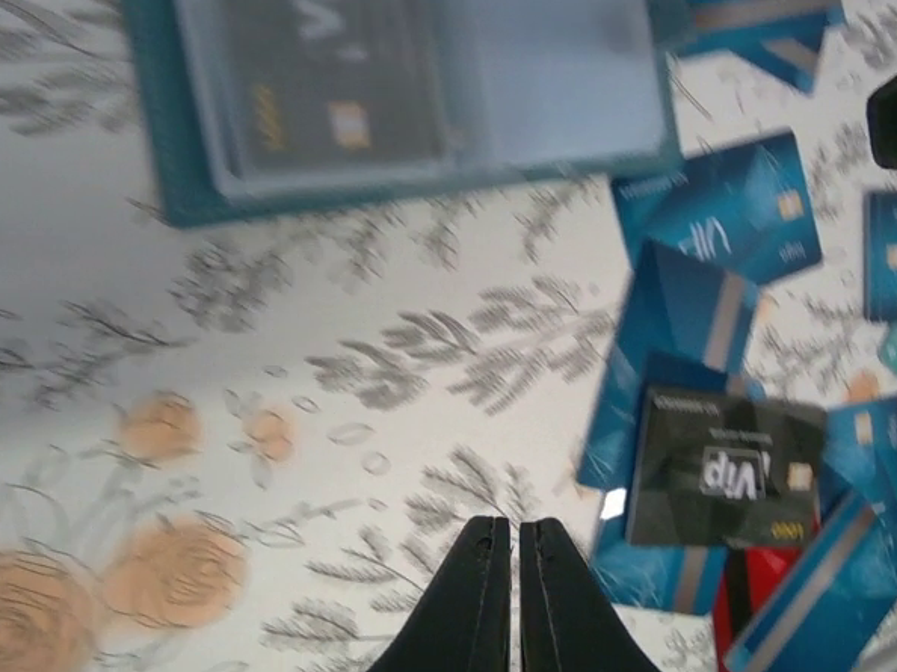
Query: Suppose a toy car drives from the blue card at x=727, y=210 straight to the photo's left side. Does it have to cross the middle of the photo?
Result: yes
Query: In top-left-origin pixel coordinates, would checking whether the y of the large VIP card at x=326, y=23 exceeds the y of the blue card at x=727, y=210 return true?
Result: no
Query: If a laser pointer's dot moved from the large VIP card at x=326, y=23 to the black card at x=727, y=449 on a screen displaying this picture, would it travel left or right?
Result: right
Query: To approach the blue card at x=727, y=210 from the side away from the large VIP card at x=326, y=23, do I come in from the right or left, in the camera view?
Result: right
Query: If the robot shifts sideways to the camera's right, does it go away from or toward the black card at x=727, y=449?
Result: toward
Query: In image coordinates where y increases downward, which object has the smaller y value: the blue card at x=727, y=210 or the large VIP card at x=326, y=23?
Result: the large VIP card
